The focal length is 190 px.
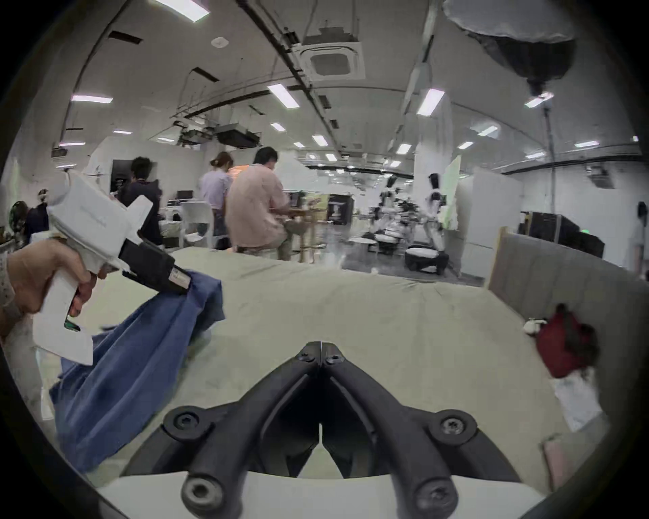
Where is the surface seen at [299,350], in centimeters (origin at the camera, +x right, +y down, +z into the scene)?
(-5.8, 20.7, 40.5)

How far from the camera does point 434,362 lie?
372mm

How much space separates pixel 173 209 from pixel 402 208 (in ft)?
12.427

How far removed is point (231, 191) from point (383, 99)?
643.4 cm

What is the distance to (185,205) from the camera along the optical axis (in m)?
1.382

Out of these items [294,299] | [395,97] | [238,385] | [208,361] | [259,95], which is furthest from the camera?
[395,97]

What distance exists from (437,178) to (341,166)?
6099 mm

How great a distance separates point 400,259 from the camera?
11.120ft

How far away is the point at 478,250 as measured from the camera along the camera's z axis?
2399 millimetres

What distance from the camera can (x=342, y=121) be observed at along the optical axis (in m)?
6.387

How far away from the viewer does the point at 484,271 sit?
241.6cm

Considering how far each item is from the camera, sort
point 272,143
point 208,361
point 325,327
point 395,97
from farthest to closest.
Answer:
point 272,143, point 395,97, point 325,327, point 208,361

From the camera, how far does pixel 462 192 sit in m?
2.718

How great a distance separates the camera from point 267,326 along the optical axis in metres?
0.476

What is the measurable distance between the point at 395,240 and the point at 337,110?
576.5cm

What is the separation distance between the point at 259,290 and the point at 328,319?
289mm

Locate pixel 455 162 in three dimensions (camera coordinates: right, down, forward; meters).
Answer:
(2.451, -1.828, 2.751)

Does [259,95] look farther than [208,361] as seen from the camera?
Yes

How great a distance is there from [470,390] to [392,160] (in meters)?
8.354

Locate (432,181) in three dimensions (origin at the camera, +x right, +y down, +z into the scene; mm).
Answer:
(1656, -1210, 2514)

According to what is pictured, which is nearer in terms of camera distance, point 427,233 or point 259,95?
point 427,233

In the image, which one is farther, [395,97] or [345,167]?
[345,167]

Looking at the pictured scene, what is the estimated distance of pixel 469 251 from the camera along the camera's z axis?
97.21 inches
